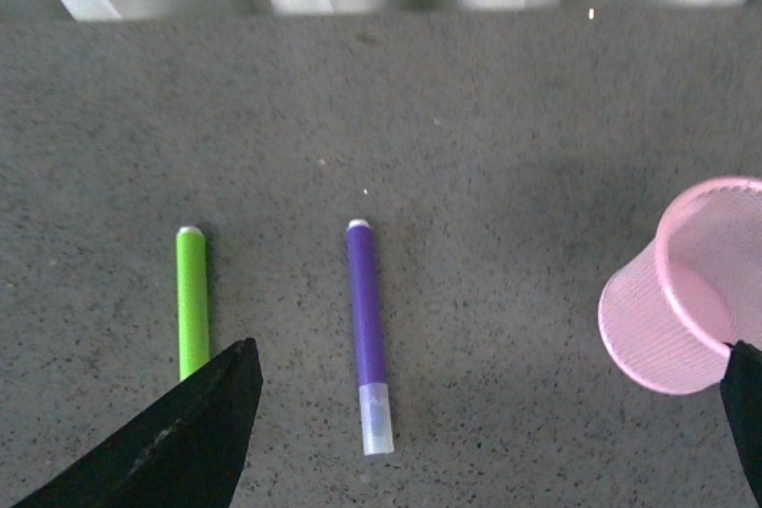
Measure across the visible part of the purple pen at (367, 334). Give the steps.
Actual span ≈ 13.1 cm
Edges: (357, 219), (379, 452)
Apparent span = √((379 - 357)² + (452 - 219)²) = 234 px
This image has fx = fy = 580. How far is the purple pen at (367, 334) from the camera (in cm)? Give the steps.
Depth = focal length × actual span / apparent span = 580 × 13.1 / 234 = 32.5 cm
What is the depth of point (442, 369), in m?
0.320
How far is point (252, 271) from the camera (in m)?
0.338
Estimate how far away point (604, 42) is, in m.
0.429
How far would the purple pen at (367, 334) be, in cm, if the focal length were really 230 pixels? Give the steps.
Depth = focal length × actual span / apparent span = 230 × 13.1 / 234 = 12.9 cm
